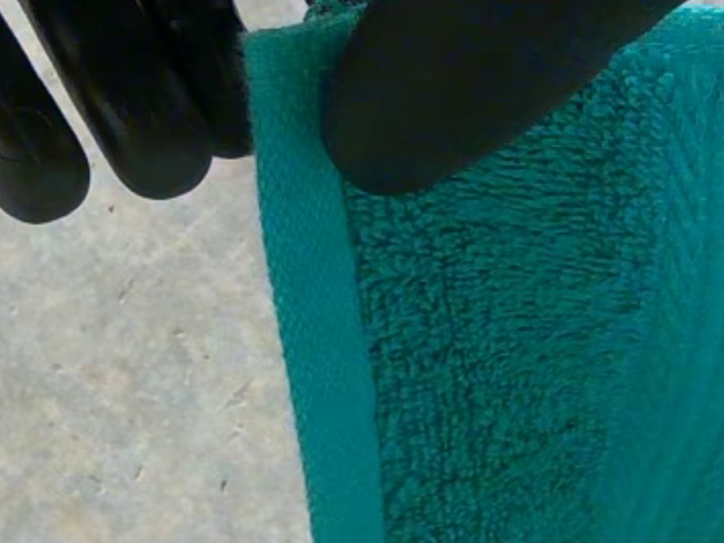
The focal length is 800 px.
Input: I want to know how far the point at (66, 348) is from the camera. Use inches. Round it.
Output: Looks like 23 inches.
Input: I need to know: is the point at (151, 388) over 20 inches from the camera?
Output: yes
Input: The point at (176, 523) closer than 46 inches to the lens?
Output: yes
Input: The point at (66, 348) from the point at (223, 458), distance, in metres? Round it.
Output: Looks like 0.15 metres.
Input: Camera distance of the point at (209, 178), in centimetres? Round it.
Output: I'd estimate 63 centimetres.
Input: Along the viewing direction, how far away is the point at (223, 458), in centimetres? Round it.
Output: The depth is 62 centimetres.
